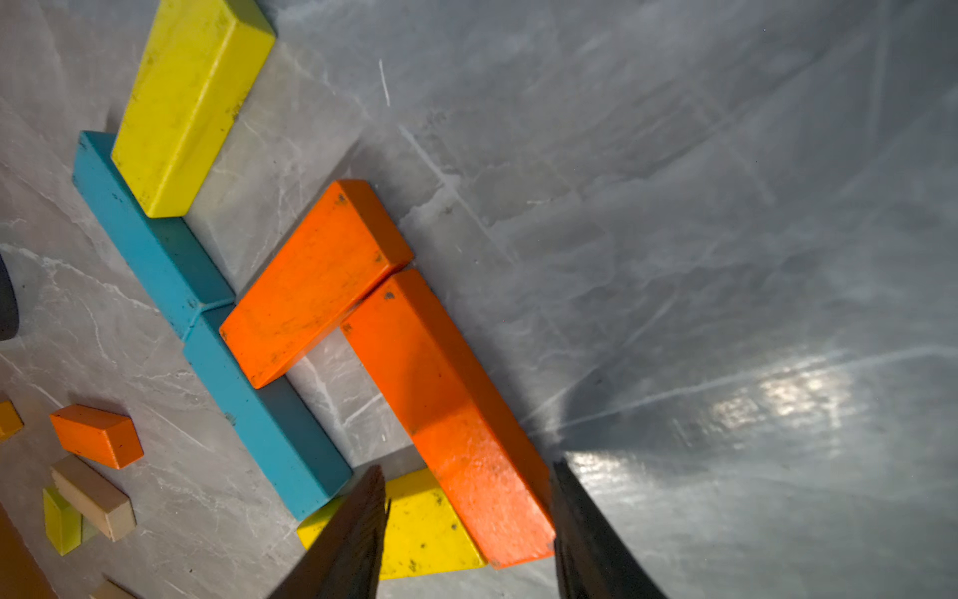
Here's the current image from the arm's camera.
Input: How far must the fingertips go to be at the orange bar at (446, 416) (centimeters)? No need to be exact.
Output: 2 centimeters
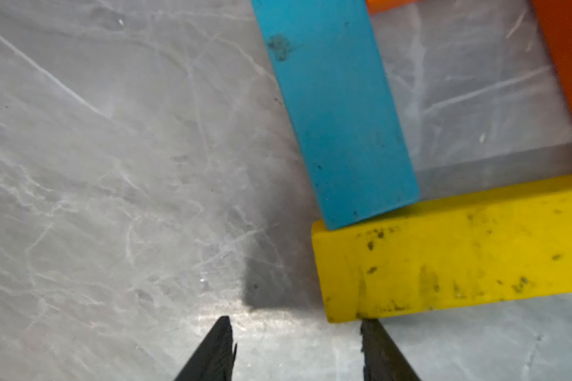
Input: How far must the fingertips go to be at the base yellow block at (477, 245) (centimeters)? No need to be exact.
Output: 6 centimeters
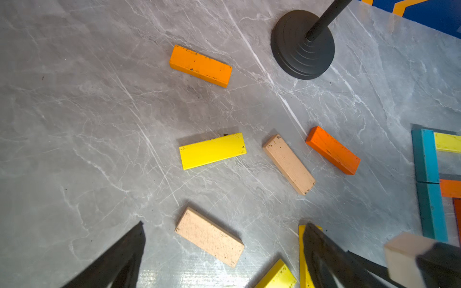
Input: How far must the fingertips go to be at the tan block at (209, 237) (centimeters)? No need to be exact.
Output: 13 centimeters
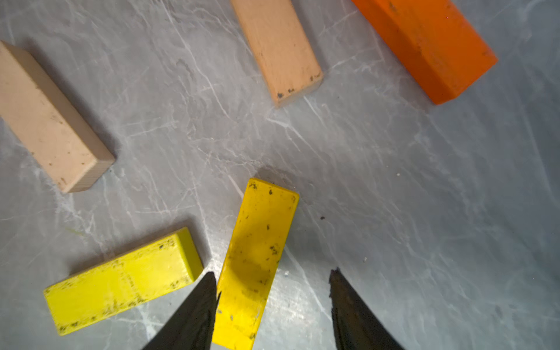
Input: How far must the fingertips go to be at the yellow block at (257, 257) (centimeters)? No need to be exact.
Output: 2 centimeters
